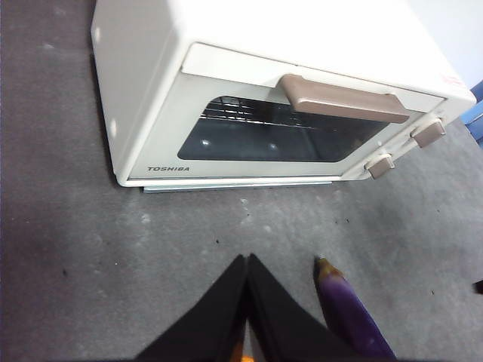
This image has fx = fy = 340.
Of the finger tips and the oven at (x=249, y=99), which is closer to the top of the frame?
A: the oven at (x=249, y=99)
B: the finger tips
A
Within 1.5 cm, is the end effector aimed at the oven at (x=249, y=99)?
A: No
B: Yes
A
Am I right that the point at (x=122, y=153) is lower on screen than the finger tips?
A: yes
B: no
B
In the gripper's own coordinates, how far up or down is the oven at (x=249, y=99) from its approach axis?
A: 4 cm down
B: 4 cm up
B
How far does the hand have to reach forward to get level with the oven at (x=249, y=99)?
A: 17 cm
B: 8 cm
A
